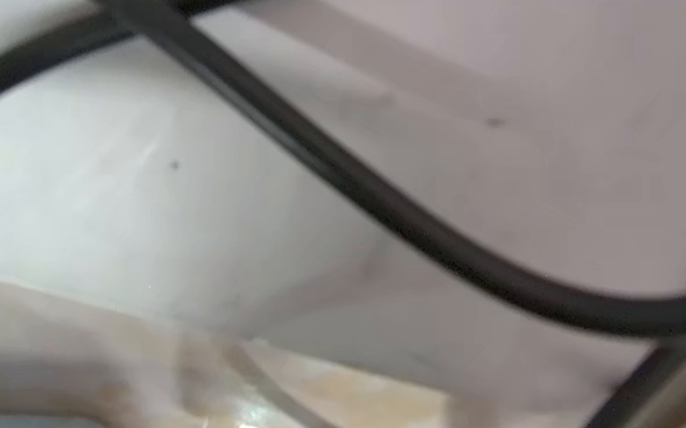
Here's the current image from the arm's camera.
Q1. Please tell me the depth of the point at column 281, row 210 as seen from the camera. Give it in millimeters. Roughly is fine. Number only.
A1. 71

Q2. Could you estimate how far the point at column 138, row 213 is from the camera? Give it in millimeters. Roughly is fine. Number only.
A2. 71

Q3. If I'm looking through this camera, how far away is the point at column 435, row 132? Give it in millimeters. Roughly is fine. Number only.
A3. 66

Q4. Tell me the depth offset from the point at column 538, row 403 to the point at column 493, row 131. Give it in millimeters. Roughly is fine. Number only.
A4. -20

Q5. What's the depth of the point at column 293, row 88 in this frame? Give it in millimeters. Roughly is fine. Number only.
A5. 63

